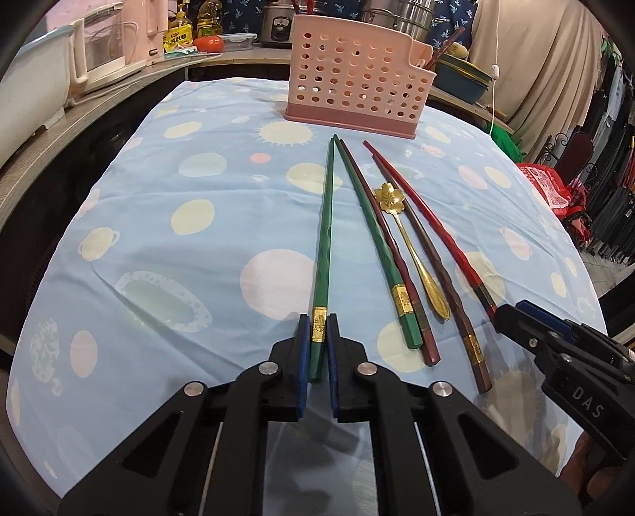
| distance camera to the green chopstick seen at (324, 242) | 16 cm |
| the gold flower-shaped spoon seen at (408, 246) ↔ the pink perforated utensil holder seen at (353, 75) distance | 22 cm |
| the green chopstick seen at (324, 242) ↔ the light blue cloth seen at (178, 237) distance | 10 cm |
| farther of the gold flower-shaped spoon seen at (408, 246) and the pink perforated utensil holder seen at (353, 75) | the pink perforated utensil holder |
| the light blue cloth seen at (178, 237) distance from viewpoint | 15 cm |
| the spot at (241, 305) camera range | 13 cm |
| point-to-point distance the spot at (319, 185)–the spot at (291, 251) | 7 cm |
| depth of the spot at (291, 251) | 15 cm |
